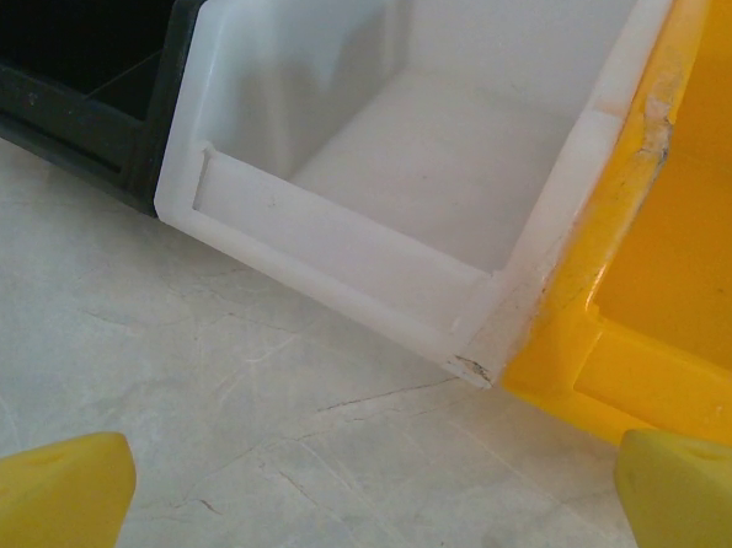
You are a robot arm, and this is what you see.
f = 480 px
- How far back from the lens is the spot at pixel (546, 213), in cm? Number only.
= 11
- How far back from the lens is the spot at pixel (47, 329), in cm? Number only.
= 16
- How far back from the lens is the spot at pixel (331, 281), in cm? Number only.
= 14
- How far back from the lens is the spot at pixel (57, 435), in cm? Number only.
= 14
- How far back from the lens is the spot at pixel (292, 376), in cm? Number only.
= 16
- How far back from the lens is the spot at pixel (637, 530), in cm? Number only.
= 9
